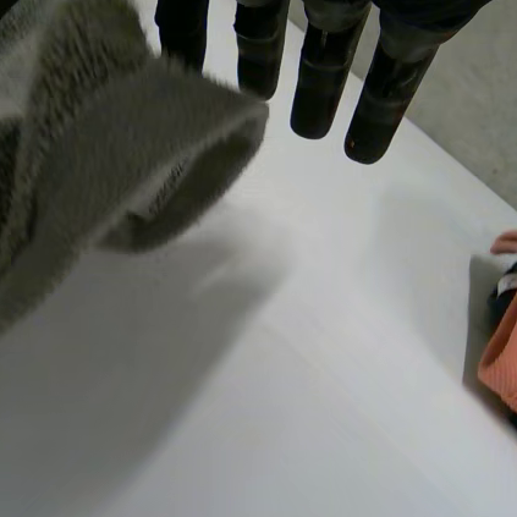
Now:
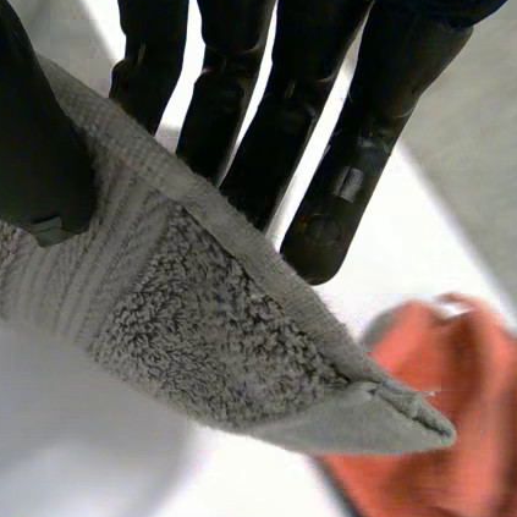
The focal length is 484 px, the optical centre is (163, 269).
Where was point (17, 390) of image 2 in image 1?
[187, 419]
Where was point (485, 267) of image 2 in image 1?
[513, 207]
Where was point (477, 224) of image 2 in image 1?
[493, 166]
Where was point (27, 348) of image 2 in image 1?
[176, 362]
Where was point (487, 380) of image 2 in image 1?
out of view
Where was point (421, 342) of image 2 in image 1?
out of view
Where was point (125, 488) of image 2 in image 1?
out of view
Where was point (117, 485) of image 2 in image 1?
out of view
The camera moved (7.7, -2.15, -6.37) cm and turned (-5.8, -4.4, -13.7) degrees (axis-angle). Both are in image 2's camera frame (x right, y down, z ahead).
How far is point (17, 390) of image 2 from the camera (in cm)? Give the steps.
Same point in image 1: (187, 419)
Lens distortion: small
With the camera's turn undone = (187, 419) rotated by (5.8, 4.4, 13.7) degrees = (193, 373)
Disparity in x = 193 - 17 = 176 px
Pixels from centre = 193 - 163 = 30 px
Depth = (focal length × move right - pixels from centre × move ahead) / disparity = (484 × 7.7 - 30 × (-6.37)) / 176 = (3726.8 - (-191.1)) / 176 = 3917.9 / 176 = 22.3 cm
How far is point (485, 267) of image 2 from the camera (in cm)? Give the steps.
Same point in image 1: (513, 207)
Lens distortion: too large to triangulate
Estimated depth ≈ 62.0 cm
